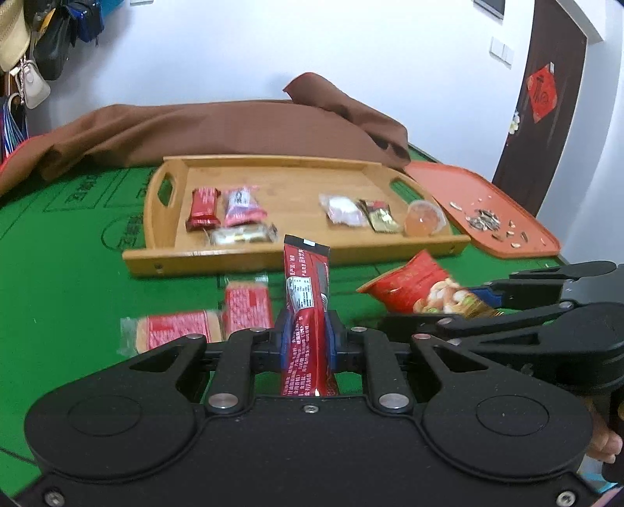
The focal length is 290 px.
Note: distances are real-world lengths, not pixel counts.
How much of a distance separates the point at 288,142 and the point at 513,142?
1556 millimetres

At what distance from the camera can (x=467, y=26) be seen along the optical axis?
0.832 meters

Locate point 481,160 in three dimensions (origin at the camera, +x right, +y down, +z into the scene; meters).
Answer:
(0.874, -0.440, 1.262)

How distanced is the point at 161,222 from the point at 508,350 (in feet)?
0.933

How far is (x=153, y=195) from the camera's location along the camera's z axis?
26.8cm

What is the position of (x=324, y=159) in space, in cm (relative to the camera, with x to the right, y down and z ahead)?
(2.3, -14.6, 47.9)

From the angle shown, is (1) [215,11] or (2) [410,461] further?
(1) [215,11]

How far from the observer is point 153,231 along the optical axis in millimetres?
235

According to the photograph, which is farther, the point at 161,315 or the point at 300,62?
the point at 300,62

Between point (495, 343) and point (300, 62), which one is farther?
point (300, 62)

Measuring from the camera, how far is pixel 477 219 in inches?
17.15

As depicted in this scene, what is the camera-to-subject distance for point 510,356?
8.3 centimetres

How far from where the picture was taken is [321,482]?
37 mm

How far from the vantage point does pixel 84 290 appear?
0.201 meters

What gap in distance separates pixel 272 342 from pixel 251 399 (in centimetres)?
4.3

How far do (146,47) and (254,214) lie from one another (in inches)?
34.39

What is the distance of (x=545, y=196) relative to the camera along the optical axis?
5.819ft

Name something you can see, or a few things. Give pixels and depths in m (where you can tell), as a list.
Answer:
- wooden tray (164, 257): 0.219 m
- green table (59, 293)
- long red snack stick (306, 289): 0.169 m
